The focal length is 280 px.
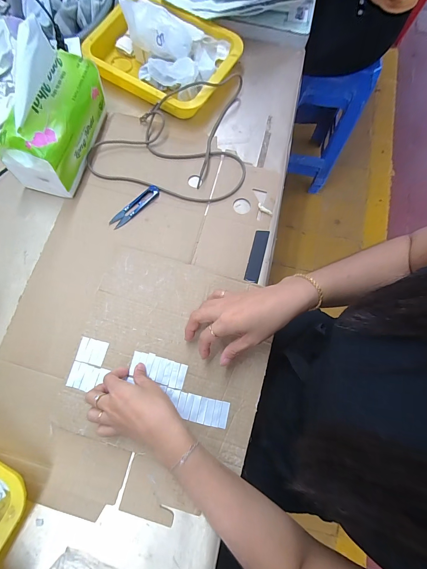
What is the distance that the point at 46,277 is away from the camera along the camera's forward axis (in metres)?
0.424

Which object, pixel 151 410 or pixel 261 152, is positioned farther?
pixel 261 152

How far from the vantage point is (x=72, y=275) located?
1.400ft

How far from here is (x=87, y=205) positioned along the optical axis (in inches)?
18.62

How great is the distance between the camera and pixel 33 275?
1.390 feet

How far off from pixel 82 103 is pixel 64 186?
13.1cm

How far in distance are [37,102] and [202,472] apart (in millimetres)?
527

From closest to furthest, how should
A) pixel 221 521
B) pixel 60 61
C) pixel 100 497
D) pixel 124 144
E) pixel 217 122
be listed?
1. pixel 221 521
2. pixel 100 497
3. pixel 60 61
4. pixel 124 144
5. pixel 217 122

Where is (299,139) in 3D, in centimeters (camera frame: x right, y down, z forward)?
(39.8, -68.7, 148.6)

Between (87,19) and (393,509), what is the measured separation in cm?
83.0

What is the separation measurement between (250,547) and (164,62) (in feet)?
2.336

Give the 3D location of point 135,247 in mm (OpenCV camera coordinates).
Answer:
(-133, -58, 452)

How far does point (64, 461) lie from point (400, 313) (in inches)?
16.89

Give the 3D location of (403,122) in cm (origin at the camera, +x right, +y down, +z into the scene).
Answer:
(95.5, -81.0, 164.1)

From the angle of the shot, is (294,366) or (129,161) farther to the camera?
(129,161)

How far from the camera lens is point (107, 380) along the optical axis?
0.336 meters

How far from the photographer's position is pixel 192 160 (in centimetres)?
52.2

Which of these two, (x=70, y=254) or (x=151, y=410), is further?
(x=70, y=254)

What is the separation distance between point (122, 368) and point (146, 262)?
171mm

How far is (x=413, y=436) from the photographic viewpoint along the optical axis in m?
0.185

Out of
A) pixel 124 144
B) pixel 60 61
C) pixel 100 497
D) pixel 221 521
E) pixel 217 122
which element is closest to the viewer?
pixel 221 521

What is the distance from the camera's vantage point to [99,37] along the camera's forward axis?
1.809 ft

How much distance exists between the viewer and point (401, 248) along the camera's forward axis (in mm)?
382
